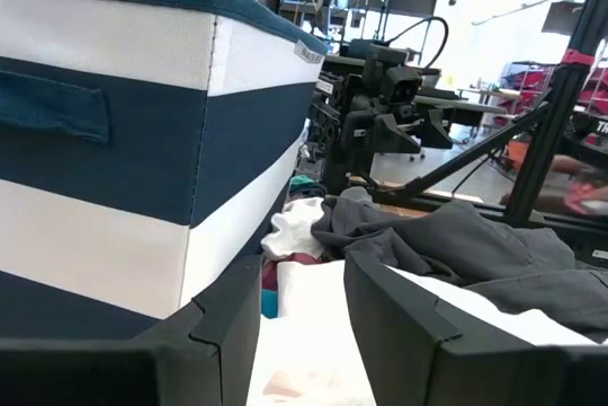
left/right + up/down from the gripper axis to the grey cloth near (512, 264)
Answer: The gripper should go 0.240 m to the right and 0.132 m down.
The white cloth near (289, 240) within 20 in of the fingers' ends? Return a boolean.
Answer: True
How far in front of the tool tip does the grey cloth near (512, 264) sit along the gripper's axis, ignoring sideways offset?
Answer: 0.243 m from the fingertips.
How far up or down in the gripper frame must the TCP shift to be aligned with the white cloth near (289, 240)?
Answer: You'd move 0.126 m down.
